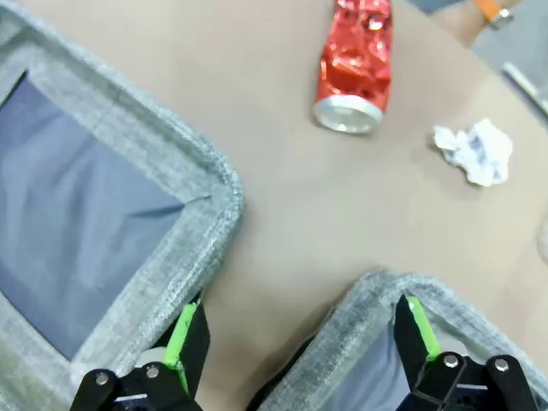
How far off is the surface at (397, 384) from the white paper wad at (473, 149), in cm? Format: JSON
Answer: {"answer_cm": 20.3}
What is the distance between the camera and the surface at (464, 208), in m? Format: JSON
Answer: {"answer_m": 0.272}
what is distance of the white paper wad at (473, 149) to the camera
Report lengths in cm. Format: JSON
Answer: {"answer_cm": 25.7}
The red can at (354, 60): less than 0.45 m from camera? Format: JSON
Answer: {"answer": true}
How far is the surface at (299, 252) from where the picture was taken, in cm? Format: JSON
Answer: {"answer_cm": 25.1}
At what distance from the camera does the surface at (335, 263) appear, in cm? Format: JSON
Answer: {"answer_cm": 25.2}
